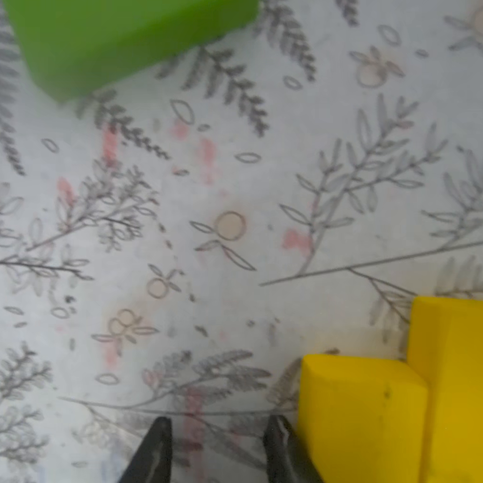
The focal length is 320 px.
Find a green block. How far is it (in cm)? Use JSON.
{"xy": [97, 20], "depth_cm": 7.9}
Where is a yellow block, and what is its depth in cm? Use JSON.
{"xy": [361, 397], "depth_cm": 7.9}
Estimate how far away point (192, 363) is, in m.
0.098
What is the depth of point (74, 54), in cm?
7.9
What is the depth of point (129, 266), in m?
0.098
